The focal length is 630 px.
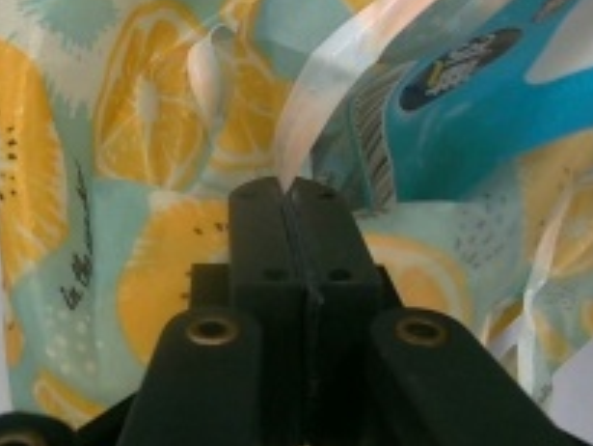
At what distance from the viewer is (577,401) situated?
384 mm

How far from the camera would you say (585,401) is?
0.387m

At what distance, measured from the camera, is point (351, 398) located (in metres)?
0.083

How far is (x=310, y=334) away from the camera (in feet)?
0.266

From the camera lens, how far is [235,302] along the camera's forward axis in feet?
0.266

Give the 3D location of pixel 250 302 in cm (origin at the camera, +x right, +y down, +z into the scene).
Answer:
(-0.6, 1.0, 8.1)

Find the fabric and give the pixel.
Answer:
(99, 117)

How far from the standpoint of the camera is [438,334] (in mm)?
75

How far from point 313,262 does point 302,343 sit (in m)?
0.011

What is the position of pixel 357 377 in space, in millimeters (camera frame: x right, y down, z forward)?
(7, 20, 83)

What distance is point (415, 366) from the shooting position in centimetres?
6.8

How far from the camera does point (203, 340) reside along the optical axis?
0.070 metres

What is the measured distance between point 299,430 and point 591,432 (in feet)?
1.148
